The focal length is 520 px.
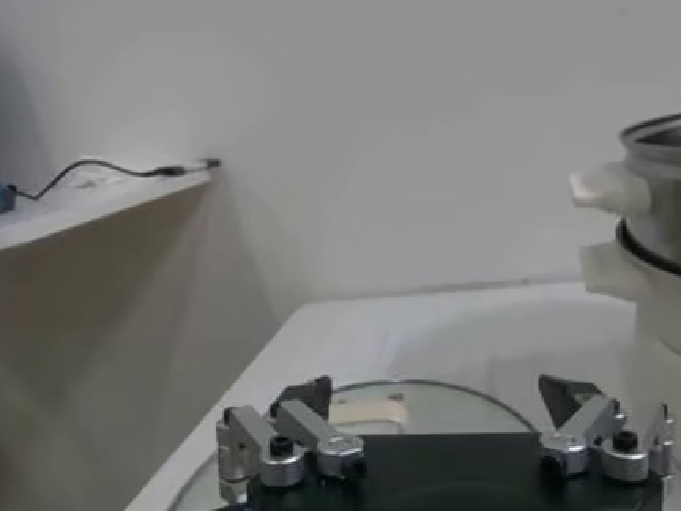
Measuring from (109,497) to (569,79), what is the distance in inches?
42.11

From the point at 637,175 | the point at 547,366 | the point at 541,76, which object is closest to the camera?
the point at 637,175

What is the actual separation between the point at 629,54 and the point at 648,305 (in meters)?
0.391

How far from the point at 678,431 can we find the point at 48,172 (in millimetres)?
888

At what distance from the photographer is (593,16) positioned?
568mm

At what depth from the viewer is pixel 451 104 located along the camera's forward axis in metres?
0.647

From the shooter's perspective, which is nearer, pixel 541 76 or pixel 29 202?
pixel 541 76

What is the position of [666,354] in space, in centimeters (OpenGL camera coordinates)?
(21.4, -6.5, -31.4)

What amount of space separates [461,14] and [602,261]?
395 mm

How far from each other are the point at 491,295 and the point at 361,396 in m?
0.265

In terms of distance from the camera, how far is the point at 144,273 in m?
0.853

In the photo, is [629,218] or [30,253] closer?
[629,218]

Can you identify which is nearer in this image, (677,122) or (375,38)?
(677,122)

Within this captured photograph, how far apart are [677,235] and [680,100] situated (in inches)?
15.43

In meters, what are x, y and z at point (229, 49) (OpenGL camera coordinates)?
(-0.144, 0.271, -0.712)

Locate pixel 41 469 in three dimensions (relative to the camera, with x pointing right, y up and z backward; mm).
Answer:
(-564, -408, -1058)

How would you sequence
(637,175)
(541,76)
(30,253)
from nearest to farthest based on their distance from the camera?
(637,175) < (541,76) < (30,253)

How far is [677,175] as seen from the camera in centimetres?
26.9

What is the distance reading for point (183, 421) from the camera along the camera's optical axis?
3.028 ft

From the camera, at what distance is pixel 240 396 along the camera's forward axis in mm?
556

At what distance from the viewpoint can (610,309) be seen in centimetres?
56.3

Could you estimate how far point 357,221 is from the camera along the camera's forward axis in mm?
731

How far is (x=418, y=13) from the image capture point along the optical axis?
62.7cm
